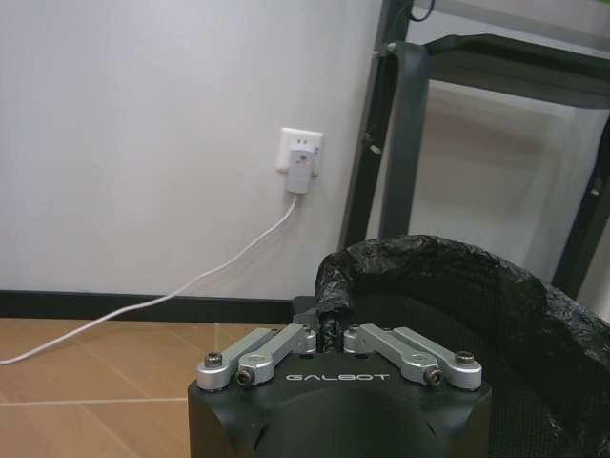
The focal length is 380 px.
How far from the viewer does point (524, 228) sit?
92.7cm

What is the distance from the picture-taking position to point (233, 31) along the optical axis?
664mm

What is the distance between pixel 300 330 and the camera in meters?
0.180

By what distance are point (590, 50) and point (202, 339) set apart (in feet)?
3.399

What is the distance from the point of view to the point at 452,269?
0.274 metres

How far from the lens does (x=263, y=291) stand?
0.845 m

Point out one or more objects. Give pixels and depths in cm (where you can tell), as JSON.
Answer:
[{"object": "white wall socket", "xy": [286, 151], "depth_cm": 74.3}, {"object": "white cable", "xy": [143, 304]}]

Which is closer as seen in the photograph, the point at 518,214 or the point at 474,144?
the point at 474,144

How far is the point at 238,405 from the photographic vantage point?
127 mm

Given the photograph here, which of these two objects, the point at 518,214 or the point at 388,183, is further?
the point at 518,214

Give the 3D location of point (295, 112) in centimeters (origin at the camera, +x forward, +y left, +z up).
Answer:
(73.0, 1.8, 23.6)

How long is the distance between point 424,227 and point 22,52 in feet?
2.730

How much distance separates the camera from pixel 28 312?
748 millimetres

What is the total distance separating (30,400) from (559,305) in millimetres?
697

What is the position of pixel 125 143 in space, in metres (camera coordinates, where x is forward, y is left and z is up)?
(0.688, 0.331, 0.166)

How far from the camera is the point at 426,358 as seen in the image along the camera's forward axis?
0.479 feet

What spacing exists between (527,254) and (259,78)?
2.556 ft

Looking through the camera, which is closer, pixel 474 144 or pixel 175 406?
pixel 175 406
